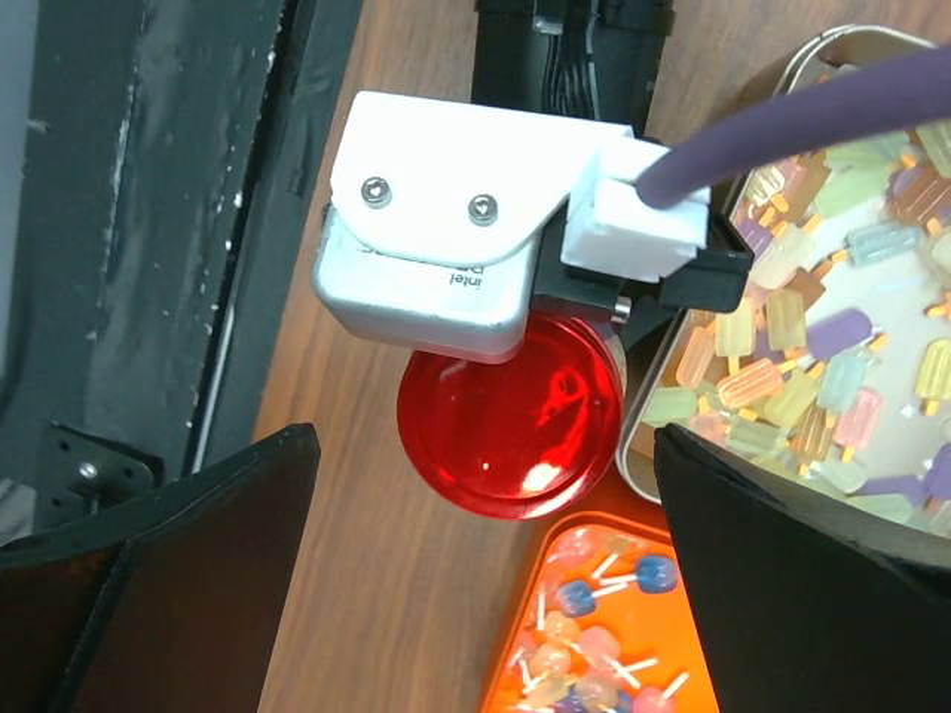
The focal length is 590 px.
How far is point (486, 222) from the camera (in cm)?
10.3
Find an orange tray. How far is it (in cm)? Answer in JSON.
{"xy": [651, 624], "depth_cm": 32.2}
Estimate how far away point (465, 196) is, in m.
0.104
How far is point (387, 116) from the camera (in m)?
0.109
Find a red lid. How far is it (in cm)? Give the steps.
Position in the image: (510, 438)
Edge pixels: (408, 456), (619, 388)
Size in the image = sqrt((619 - 408)**2 + (456 - 388)**2) = 222 px
Physical size ~ 6.0 cm
Depth = focal length * physical size / size in the image = 590 * 6.0 / 222 = 15.9 cm
